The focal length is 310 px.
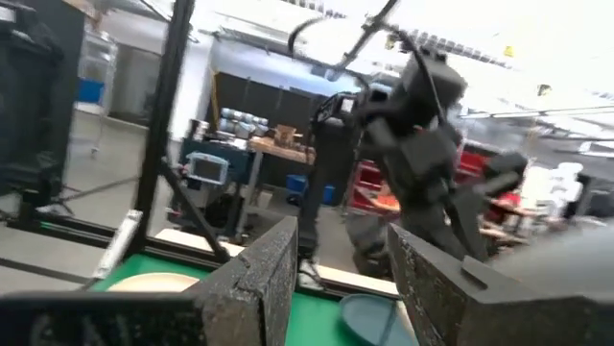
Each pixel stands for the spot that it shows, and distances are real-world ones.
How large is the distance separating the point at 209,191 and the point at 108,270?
2056mm

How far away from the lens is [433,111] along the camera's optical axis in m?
0.307

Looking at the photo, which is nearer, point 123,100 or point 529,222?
point 529,222

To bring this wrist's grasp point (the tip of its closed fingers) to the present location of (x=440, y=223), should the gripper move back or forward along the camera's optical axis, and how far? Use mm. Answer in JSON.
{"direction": "forward", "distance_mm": 176}

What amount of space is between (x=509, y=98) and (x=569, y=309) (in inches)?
208.31

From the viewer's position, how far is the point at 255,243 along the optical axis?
0.084 meters

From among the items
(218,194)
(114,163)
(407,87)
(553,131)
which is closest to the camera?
(407,87)

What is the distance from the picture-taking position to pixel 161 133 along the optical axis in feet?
2.063

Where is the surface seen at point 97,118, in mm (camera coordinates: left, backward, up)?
(2597, -3794, 683)

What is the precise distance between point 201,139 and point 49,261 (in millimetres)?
1237

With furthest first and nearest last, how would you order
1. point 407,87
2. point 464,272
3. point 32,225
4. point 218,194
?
point 218,194 > point 32,225 > point 407,87 > point 464,272

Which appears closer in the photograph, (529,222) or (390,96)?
(390,96)

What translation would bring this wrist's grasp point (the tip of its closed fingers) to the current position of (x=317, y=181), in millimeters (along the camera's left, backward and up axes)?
(-9, -570, 3)

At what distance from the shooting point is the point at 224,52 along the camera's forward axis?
177.39 inches

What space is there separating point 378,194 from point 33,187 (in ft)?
9.261

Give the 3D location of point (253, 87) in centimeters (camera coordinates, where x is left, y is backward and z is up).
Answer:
(66.0, -377.1, 104.6)

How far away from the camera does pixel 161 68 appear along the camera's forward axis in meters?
0.611

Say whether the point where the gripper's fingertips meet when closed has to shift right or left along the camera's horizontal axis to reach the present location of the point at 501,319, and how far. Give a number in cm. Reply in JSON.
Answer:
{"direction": "right", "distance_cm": 2.1}

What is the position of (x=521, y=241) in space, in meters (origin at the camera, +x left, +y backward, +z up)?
(-1.996, -2.881, -0.630)

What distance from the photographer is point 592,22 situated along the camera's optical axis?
2899 mm

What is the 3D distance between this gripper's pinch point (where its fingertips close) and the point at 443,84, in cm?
23.8

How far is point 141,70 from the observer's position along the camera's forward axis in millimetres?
4309

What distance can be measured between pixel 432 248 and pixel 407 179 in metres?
0.228

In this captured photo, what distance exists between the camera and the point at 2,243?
1883mm

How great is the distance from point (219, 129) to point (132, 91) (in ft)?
8.595

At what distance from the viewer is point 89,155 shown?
3824mm

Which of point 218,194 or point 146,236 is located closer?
point 146,236
